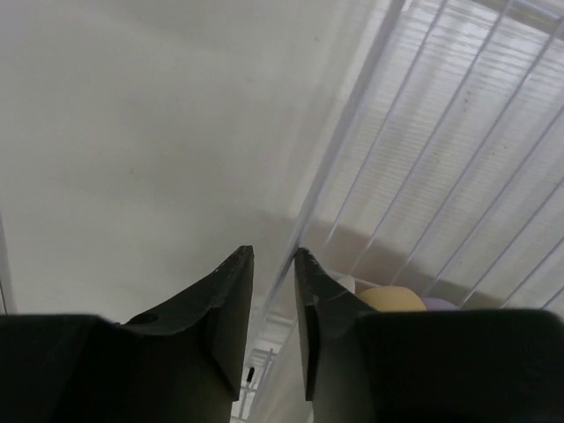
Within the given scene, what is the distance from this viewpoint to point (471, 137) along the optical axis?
22.5cm

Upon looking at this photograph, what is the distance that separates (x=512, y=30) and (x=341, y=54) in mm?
97

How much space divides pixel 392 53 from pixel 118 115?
0.180 m

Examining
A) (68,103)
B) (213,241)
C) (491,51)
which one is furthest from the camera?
(213,241)

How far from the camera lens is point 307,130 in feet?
0.751

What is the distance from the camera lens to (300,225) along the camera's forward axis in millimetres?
264

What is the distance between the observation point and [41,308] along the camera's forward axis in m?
0.328

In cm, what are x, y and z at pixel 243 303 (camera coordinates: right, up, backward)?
(-1.5, -3.2, -12.8)

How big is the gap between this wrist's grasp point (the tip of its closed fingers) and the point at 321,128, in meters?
0.112

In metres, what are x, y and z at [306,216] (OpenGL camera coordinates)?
(0.016, 0.000, -0.261)

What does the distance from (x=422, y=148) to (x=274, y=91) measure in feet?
0.347

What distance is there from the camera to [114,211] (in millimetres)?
269

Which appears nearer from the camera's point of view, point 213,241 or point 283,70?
point 283,70

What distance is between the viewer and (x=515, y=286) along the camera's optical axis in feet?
0.940

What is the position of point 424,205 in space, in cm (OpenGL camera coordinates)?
(10.3, 0.8, -25.3)

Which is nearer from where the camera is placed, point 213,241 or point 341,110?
point 341,110

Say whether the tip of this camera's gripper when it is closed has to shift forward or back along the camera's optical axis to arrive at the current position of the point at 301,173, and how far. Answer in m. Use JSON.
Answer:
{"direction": "forward", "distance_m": 0.095}

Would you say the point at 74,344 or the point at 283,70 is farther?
the point at 283,70

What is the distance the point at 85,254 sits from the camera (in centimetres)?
29.2

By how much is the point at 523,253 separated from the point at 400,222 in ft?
0.341

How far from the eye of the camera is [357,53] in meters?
0.204

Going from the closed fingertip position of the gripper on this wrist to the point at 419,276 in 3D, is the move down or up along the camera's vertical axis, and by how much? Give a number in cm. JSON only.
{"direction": "down", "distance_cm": 3.4}

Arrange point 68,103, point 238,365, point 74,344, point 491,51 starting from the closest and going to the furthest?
point 74,344 < point 238,365 < point 491,51 < point 68,103

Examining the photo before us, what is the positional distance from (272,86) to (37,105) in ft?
0.521

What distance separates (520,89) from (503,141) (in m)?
0.033

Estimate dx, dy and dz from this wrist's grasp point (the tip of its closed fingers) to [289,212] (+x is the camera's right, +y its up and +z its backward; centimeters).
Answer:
(1.0, 1.9, -11.2)

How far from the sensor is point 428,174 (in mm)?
241
